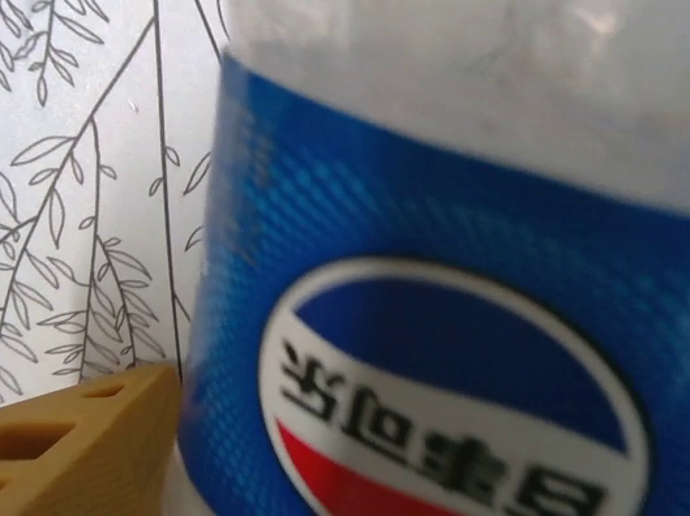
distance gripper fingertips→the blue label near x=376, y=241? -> Around 4.8 cm to the blue label near x=376, y=241.
